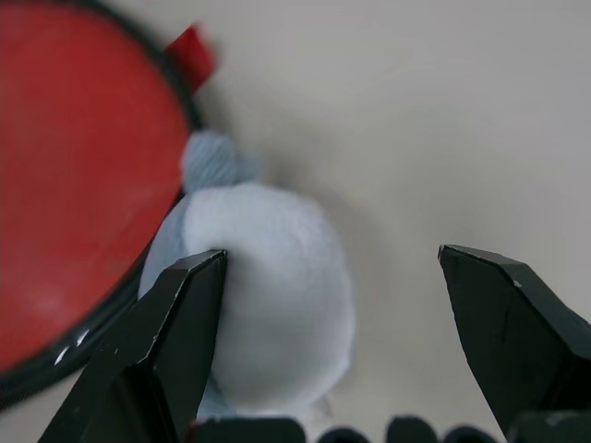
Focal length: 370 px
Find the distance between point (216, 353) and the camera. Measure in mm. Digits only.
94
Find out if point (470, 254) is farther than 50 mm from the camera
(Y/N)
Y
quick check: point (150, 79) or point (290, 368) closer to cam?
point (290, 368)
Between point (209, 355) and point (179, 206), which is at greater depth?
point (179, 206)
